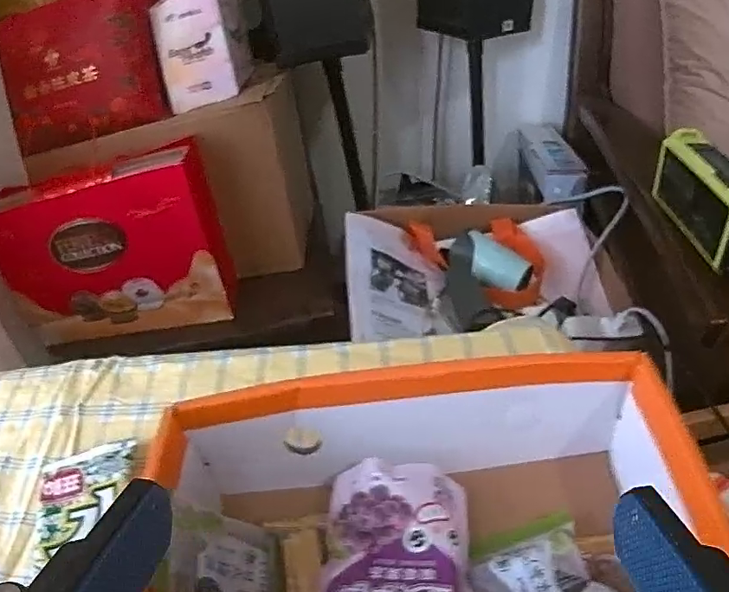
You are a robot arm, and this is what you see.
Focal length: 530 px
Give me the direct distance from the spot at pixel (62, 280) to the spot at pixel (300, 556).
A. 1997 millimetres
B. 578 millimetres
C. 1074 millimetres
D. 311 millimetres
B.
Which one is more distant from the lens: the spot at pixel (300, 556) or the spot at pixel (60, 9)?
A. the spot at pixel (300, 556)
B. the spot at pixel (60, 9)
B.
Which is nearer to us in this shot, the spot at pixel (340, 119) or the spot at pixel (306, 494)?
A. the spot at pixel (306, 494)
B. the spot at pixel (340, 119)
A.
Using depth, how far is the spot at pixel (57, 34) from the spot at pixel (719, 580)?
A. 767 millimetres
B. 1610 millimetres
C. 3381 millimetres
A.
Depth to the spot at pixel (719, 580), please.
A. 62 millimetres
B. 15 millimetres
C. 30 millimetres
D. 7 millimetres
A.
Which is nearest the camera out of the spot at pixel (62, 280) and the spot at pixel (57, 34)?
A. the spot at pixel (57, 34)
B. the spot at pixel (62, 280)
A.
